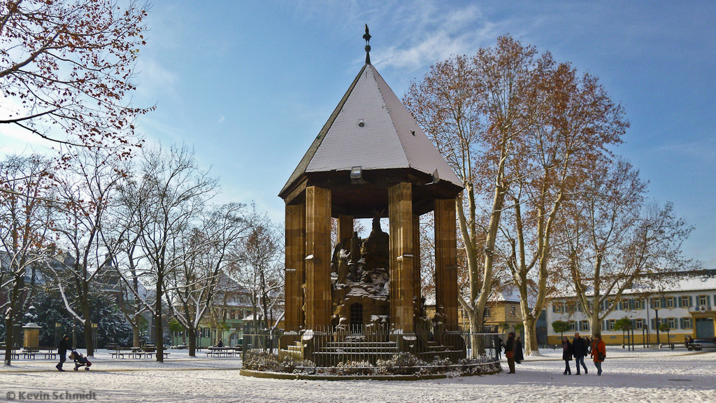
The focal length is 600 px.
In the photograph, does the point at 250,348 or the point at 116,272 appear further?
the point at 116,272

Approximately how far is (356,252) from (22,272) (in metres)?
18.6

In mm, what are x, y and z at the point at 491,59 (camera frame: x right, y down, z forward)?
(6344, -6742, 28312)

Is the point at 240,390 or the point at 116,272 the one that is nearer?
the point at 240,390

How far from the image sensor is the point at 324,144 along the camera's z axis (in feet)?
65.4

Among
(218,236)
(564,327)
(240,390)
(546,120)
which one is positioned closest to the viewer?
(240,390)

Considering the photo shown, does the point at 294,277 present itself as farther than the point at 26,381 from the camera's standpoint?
Yes

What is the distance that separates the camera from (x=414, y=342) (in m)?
17.6

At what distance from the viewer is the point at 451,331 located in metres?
20.2

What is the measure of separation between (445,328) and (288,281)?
228 inches

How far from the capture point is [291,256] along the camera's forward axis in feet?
70.9

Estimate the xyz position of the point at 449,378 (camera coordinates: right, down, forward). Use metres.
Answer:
(2.57, 4.95, 16.67)

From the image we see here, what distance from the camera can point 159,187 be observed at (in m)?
31.0

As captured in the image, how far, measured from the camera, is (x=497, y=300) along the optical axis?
39.7 meters

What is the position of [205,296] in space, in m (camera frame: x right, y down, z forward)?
(-10.28, 6.38, 40.22)

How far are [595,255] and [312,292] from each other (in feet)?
83.7

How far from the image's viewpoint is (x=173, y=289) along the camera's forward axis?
99.9 ft

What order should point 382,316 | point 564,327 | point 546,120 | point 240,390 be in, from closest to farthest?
point 240,390 → point 382,316 → point 546,120 → point 564,327

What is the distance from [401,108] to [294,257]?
6.79m

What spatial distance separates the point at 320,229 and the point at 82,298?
18.0m

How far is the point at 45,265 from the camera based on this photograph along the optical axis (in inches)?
1404

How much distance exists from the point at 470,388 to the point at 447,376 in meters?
2.77

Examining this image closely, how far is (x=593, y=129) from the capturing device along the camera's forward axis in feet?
94.7
